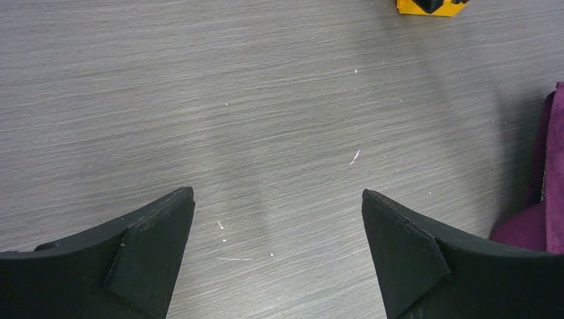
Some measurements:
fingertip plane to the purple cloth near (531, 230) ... 7.4 cm
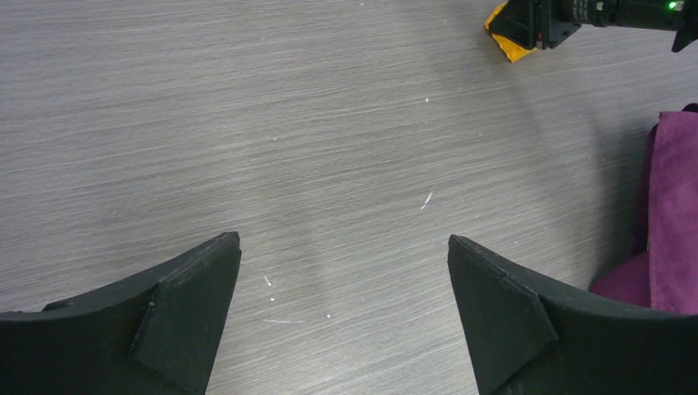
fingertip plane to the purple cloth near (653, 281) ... 7.9 cm
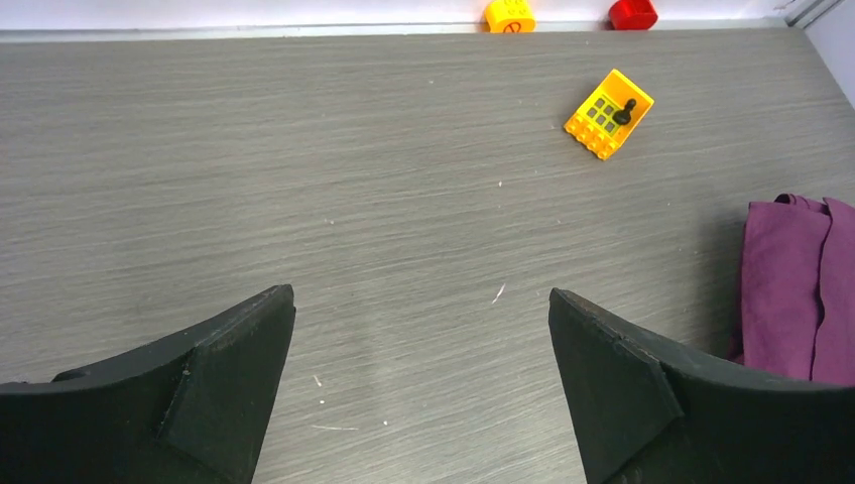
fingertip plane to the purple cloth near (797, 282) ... 15.7 cm
